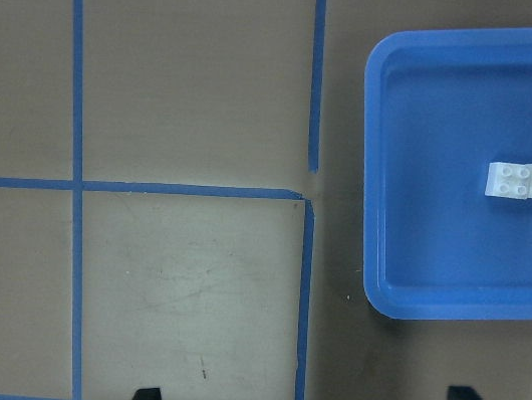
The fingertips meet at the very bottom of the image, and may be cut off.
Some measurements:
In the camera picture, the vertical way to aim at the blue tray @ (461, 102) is up.
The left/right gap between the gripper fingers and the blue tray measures 170 mm right.
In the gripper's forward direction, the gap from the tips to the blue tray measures 310 mm.
